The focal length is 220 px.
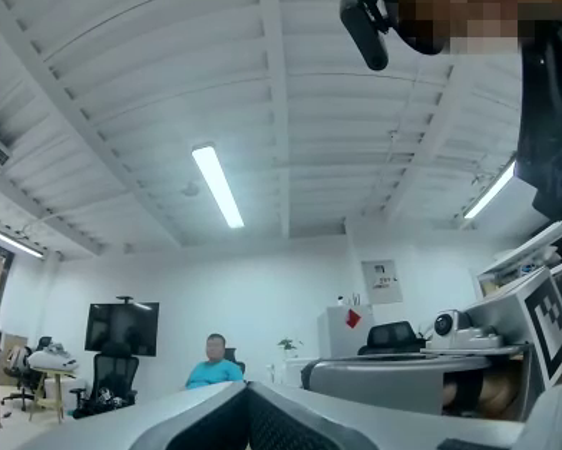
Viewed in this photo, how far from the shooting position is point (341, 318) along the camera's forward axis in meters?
2.372

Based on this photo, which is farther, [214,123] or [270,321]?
[270,321]

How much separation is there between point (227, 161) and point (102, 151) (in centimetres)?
126.8

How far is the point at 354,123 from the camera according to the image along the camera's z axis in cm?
205.8

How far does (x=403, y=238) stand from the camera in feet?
11.059

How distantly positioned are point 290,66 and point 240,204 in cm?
169.3

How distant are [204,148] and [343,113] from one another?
130.3cm

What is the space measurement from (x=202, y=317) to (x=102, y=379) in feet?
5.279

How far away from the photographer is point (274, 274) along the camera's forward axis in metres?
3.211

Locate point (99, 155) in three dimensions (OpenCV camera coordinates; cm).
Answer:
(-170.8, -75.4, 167.7)

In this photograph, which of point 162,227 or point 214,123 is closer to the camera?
point 214,123

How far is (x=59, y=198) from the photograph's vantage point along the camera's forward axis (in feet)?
6.636

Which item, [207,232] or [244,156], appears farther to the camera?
[207,232]

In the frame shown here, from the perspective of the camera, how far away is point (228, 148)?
6.880ft

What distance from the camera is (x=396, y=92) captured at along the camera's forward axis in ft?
5.823

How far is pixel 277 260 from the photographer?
3.328m

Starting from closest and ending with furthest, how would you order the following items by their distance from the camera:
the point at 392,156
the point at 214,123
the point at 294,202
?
the point at 214,123
the point at 392,156
the point at 294,202

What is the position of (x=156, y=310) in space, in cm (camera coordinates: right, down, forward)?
(-190.1, 127.0, 280.0)

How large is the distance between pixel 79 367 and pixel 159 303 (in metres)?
1.827

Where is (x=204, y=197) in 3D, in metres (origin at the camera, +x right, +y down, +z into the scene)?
(-0.933, -0.364, 2.580)

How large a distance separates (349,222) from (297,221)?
0.850 meters

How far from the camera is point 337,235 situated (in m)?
3.561

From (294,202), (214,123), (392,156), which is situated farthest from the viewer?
(294,202)
